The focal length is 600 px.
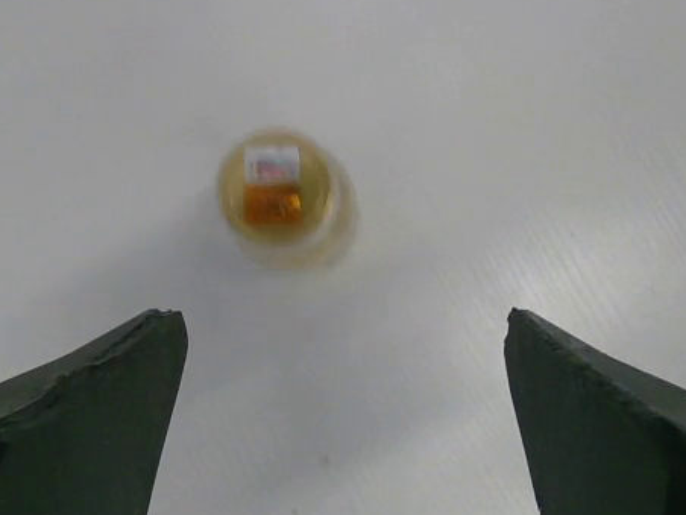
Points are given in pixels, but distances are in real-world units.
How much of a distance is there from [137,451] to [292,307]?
16.5 cm

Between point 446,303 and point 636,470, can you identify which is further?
point 446,303

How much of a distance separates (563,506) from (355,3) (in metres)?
0.25

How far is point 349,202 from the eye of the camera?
0.28m

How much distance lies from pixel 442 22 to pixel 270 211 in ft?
0.41

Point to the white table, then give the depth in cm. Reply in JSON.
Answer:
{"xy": [583, 63], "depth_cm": 28.0}

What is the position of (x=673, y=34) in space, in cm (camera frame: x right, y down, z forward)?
(15.6, -10.6, 27.8)

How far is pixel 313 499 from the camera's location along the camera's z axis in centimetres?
27.6

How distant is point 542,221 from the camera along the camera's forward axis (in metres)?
0.28

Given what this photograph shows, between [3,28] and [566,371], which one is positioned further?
[3,28]

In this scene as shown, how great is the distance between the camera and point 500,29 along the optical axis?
284 millimetres

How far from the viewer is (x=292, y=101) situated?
28.9cm

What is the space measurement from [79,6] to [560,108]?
0.25 metres

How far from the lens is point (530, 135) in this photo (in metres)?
0.28

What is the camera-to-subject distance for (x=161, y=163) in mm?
292

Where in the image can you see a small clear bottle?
(284, 196)

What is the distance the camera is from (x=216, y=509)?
0.914 ft

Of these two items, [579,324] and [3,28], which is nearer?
[579,324]

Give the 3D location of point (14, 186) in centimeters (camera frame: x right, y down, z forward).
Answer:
(-16.6, -3.6, 29.7)
